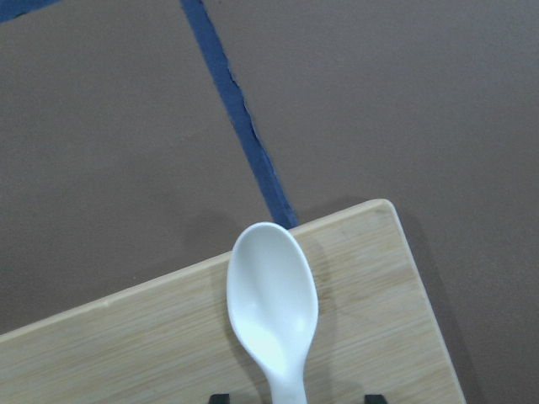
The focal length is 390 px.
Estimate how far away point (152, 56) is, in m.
0.172
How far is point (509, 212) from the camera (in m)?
0.178
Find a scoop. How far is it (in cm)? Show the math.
Location: (272, 302)
Opposite edges: (228, 313), (317, 313)
Size in pixels = 317 - 228 = 89 px
Physical size ≈ 3.3 cm
Distance = focal length × physical size / size in pixels = 390 × 3.3 / 89 = 14.5 cm
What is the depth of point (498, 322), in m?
0.175
